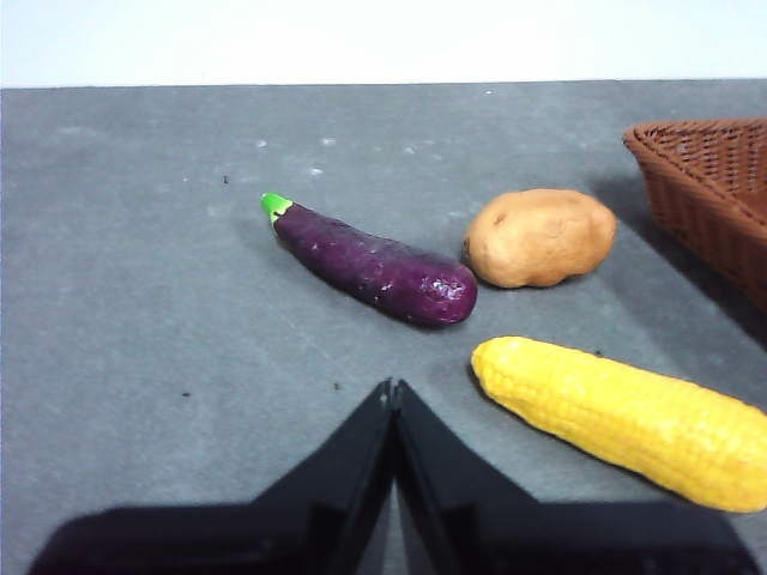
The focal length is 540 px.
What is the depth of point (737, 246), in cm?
31.9
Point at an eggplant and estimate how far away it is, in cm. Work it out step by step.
Position in the image: (424, 288)
Opposite edges: (352, 295), (373, 236)
Size in pixels = √((373 - 352)² + (295 - 236)²) = 63 px
Physical size ≈ 3.7 cm
Depth = focal length × physical size / size in pixels = 540 × 3.7 / 63 = 31.7 cm
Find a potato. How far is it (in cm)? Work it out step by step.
Position in the image: (533, 236)
Opposite edges: (465, 238), (614, 238)
Size in pixels = 614 - 465 = 149 px
Physical size ≈ 9.0 cm
Depth = focal length × physical size / size in pixels = 540 × 9.0 / 149 = 32.6 cm
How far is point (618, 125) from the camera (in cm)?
60.5
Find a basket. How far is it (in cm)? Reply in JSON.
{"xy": [707, 152], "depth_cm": 43.4}
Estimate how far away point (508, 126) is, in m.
0.59
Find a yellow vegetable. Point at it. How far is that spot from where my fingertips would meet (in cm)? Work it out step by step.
Where the fingertips would meet: at (392, 398), depth ≈ 13.3 cm
Yellow vegetable: at (690, 437), depth ≈ 21.0 cm
Ahead = object depth - fingertip depth = 21.0 - 13.3 = 7.7 cm
Right of the fingertips ≈ 11.5 cm
Down from the fingertips ≈ 3.1 cm
Total distance = √(ahead² + right² + down²) = √(7.7² + 11.5² + 3.1²) = 14.2 cm
